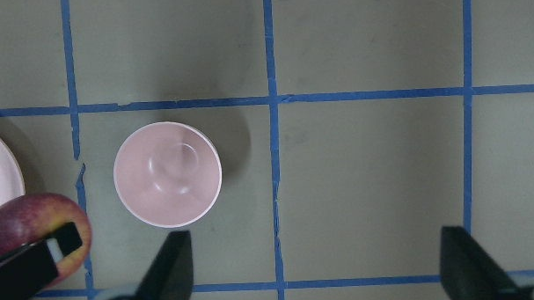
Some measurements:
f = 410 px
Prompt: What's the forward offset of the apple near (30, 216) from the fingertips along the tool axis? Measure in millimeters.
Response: Still 146 millimeters.

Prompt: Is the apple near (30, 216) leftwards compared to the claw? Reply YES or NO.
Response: YES.

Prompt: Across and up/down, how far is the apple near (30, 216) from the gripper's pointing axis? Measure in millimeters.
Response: It's 208 millimeters left and 55 millimeters down in the gripper's frame.

